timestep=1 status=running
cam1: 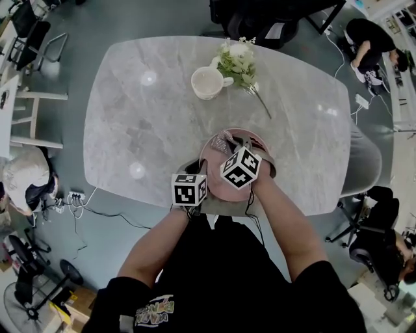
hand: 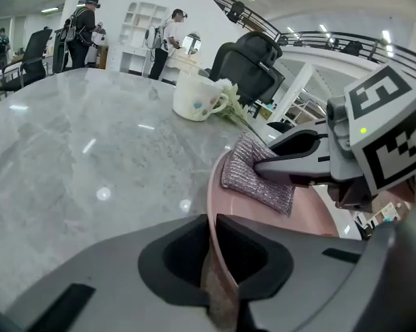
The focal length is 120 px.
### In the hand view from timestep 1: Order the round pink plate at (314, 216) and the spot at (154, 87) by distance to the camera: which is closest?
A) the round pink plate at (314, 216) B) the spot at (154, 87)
A

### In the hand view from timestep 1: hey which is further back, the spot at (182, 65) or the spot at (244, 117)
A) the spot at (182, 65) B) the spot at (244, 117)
A

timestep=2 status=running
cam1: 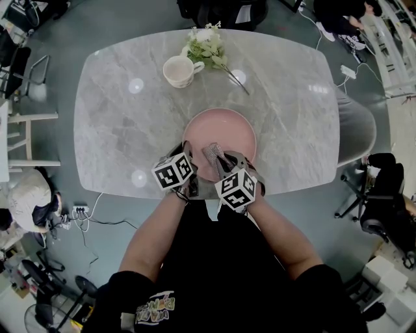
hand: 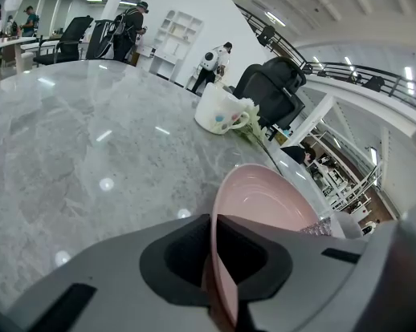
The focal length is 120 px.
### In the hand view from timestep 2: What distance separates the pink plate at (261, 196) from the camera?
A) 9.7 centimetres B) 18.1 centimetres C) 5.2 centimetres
B

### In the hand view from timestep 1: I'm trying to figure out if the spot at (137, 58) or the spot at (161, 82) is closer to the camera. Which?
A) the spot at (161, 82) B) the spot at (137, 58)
A

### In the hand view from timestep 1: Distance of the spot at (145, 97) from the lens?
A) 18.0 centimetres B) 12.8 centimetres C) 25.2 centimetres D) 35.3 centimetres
C

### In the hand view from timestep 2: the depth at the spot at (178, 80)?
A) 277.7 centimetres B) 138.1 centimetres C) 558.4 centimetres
A

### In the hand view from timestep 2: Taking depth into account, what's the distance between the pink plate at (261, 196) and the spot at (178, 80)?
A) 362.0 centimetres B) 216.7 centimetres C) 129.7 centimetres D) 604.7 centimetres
A

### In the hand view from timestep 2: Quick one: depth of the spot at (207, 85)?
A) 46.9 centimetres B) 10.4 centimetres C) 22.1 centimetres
C

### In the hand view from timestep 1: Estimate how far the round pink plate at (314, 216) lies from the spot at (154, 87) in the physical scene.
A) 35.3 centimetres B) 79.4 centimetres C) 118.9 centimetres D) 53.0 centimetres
D

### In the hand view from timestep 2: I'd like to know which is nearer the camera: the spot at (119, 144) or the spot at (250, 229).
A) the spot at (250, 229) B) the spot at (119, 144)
A

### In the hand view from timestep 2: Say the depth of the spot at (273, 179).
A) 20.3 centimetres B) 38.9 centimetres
A

